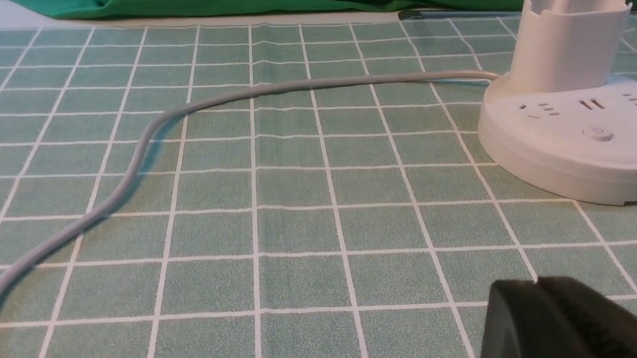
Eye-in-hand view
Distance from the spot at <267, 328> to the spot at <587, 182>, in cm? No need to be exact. 21 cm.
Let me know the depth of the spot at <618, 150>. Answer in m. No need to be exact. 0.38 m.
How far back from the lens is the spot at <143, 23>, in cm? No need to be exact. 59 cm.
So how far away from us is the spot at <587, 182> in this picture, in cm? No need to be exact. 38 cm.
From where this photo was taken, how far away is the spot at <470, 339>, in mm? 297 mm.
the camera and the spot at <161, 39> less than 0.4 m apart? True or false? False.
